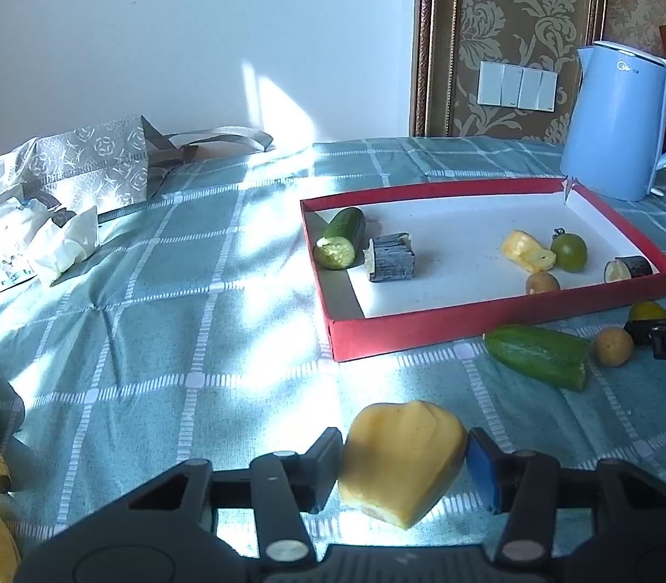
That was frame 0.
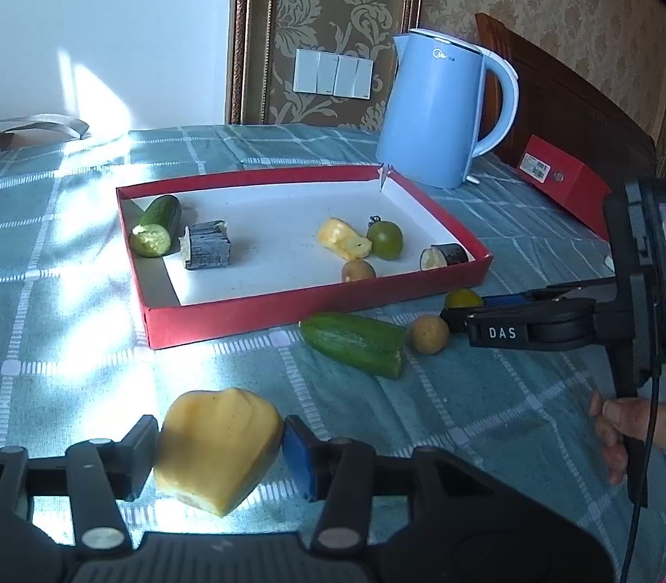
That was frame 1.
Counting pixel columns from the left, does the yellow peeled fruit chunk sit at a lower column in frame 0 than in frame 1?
no
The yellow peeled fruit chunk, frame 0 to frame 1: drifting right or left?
left
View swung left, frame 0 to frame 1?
no
